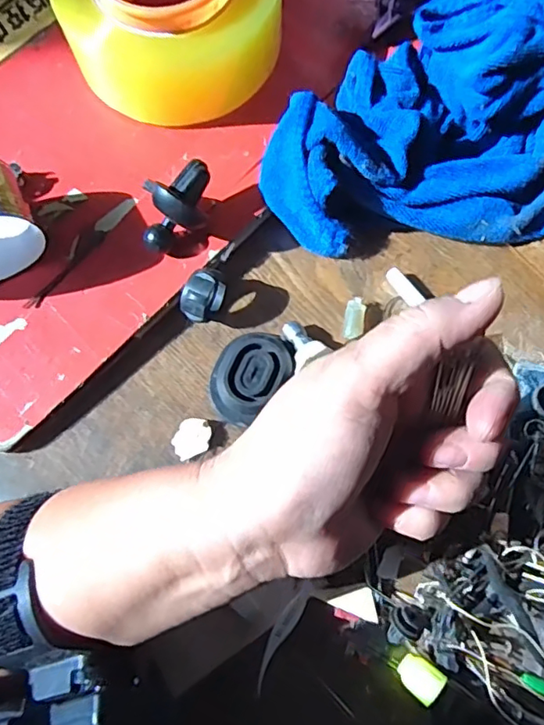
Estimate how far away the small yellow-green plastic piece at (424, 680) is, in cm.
26.8
